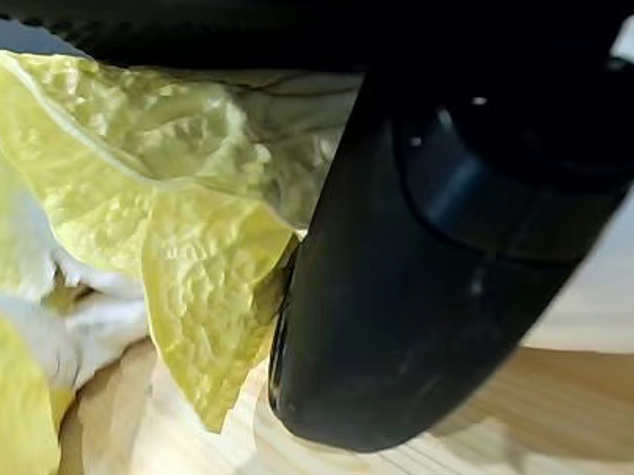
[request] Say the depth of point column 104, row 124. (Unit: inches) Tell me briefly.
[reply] Point column 104, row 124 is at a depth of 3.1 inches.
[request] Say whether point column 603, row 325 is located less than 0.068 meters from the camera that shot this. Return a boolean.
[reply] False
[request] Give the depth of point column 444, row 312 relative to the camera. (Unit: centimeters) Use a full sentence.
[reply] In camera coordinates, point column 444, row 312 has a depth of 6.1 centimeters.
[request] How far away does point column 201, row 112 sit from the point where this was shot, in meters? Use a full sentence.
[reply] Looking through the camera, point column 201, row 112 is about 0.084 meters away.
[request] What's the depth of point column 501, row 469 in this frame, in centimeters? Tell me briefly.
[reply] Point column 501, row 469 is at a depth of 10.8 centimeters.
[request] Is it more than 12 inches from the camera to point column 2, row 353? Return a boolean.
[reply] False
